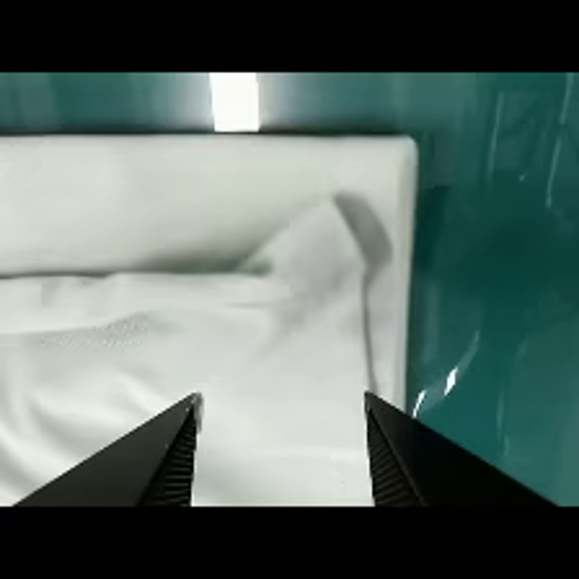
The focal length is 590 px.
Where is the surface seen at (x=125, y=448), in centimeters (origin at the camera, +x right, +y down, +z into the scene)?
(-2.7, 2.7, 12.7)

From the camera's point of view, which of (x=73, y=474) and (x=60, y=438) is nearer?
(x=73, y=474)

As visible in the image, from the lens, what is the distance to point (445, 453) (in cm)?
12.9

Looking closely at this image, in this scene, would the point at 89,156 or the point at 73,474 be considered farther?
the point at 89,156

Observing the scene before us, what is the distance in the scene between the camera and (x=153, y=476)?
4.81 inches

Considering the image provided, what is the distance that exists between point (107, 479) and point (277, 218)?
13.6 centimetres

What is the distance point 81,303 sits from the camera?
0.855ft

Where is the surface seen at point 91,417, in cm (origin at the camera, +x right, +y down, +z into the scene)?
(-7.9, 4.7, 29.2)

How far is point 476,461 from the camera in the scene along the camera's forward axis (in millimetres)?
122

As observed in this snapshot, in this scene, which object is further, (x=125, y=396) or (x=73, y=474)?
(x=125, y=396)

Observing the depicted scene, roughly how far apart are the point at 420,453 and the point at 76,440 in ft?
0.699

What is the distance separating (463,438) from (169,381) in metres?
0.129

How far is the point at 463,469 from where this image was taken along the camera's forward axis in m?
0.121

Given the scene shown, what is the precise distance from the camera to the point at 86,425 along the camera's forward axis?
29.5 cm

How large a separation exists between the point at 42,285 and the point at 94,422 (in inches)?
2.92

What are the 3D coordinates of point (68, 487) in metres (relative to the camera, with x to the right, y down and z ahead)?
(-0.034, 0.031, 0.110)

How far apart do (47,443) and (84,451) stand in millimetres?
21

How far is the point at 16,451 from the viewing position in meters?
0.311

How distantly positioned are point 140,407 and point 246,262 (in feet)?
0.303

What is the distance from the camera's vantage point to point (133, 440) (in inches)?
5.18

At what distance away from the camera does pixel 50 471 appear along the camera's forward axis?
312mm
